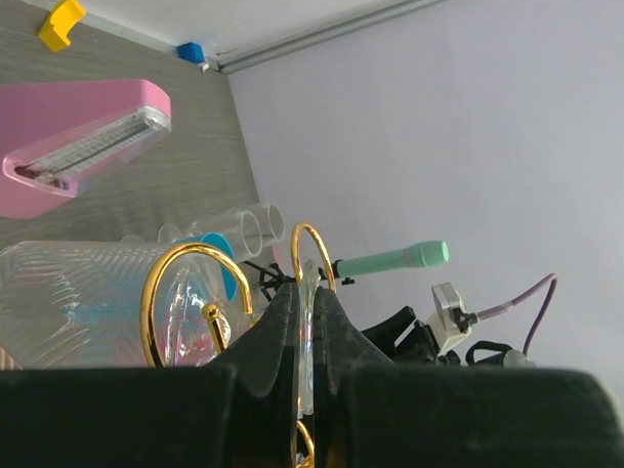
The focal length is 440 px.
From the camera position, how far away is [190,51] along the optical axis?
864 mm

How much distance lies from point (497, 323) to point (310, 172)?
21.73 inches

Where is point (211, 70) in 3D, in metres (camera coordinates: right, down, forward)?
(-0.216, -0.353, 0.948)

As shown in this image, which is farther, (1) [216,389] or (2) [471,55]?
(2) [471,55]

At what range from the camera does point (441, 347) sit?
0.51 metres

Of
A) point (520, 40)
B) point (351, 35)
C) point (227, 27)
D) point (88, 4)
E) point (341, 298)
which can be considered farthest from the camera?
point (341, 298)

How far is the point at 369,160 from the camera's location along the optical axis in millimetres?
1018

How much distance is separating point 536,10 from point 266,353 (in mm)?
1028

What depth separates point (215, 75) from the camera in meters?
0.97

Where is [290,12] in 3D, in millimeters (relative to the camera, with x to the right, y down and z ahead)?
(-42, -426, 846)

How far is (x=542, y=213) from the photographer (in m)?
0.95

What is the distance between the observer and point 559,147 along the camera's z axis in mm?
915

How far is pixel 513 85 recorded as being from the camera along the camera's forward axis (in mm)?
914

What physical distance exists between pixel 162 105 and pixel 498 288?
0.86m

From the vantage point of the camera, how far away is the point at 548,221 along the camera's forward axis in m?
0.95

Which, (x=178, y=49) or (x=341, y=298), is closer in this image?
(x=178, y=49)

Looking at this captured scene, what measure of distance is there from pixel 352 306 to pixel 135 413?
1083mm

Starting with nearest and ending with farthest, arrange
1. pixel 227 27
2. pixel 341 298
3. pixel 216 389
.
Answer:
1. pixel 216 389
2. pixel 227 27
3. pixel 341 298

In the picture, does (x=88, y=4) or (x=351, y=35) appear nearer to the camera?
(x=88, y=4)

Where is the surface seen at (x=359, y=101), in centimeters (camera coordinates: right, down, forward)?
(10.6, -29.8, 99.8)

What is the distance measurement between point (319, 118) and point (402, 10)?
0.932ft

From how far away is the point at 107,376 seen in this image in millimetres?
34

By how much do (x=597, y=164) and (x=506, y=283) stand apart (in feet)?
1.01
